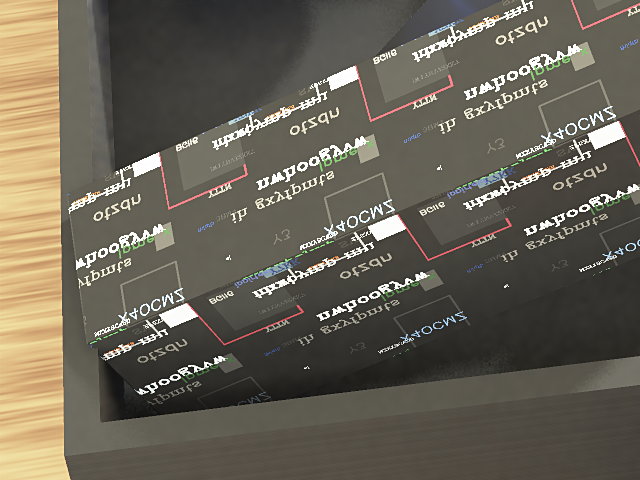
Prompt: Check whether the distance from the camera to the surface at (x=461, y=50) is below 40 centimeters. Reply YES or NO.
Response: NO

Prompt: Tell me if the surface at (x=603, y=352) is farther away than the surface at (x=576, y=406). Reply YES or NO.
Response: YES

Prompt: i need the depth for the surface at (x=331, y=226)
Response: about 57.7 centimeters

Prompt: Which has the larger distance to the camera, the surface at (x=375, y=184) or the surface at (x=250, y=2)?
Response: the surface at (x=250, y=2)

